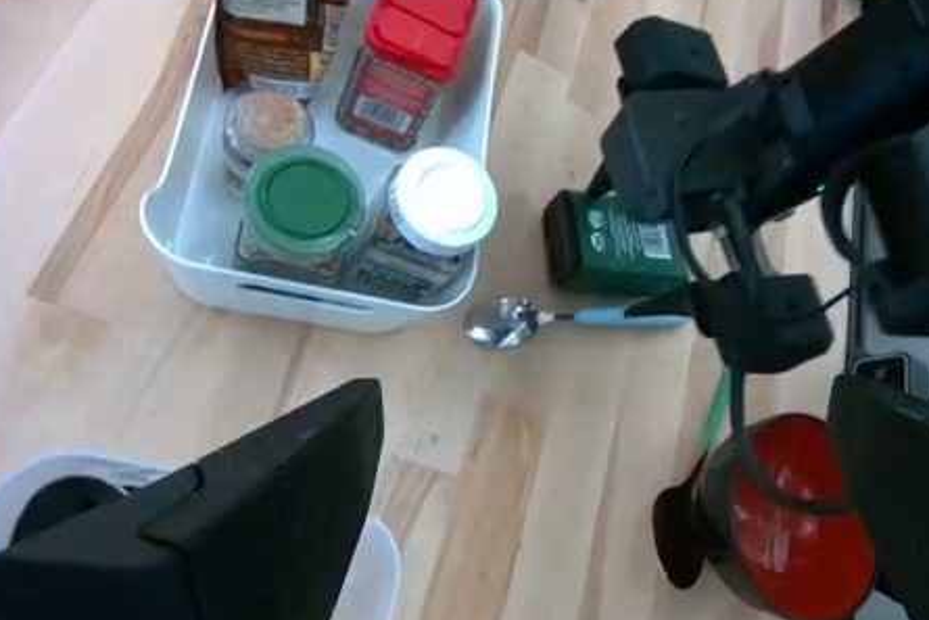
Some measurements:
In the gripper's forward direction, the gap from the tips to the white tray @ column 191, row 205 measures 234 mm.
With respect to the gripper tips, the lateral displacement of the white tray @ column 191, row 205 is 189 mm to the left.
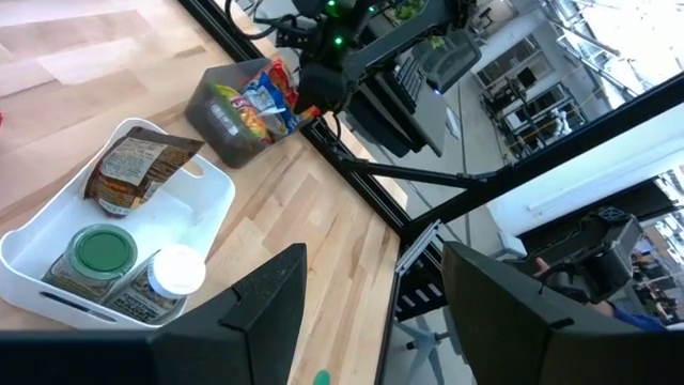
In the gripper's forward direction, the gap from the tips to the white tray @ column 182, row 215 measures 305 mm.
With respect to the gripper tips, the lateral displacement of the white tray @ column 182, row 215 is 217 mm to the left.
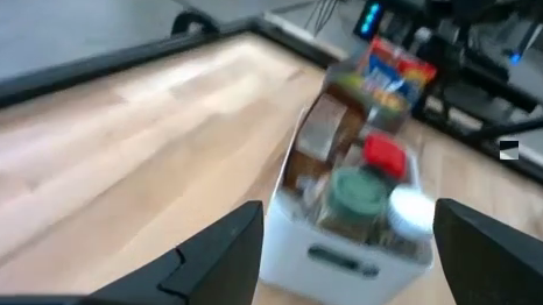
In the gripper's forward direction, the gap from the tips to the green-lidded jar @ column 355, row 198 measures 141 mm.
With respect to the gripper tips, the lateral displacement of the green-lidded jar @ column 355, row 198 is 17 mm to the right.
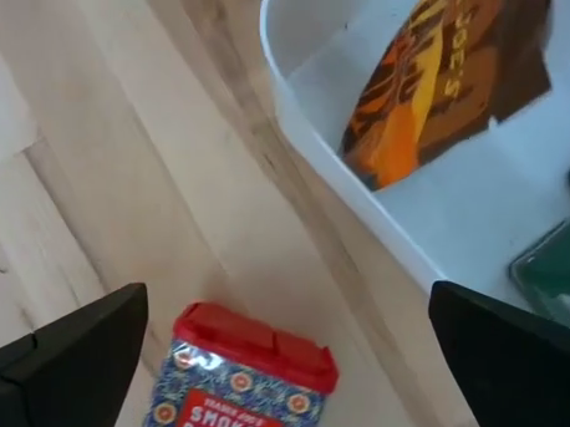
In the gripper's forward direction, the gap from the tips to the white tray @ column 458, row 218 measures 84 mm.
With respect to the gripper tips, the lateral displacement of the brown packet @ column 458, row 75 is 38 mm to the right.
